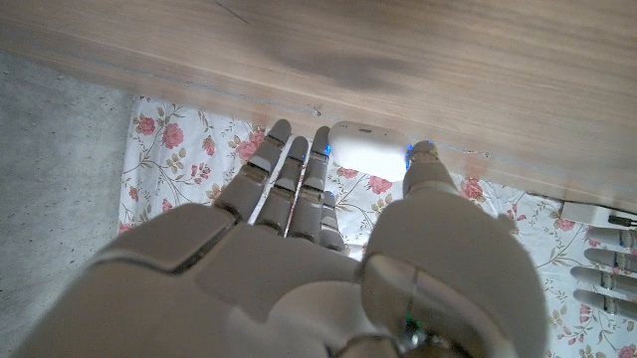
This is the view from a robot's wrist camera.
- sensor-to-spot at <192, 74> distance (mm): 283
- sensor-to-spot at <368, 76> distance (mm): 174
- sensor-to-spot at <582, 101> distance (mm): 139
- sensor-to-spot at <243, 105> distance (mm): 393
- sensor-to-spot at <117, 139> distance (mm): 710
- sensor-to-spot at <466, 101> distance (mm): 177
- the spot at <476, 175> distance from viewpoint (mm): 534
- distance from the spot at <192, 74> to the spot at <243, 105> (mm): 113
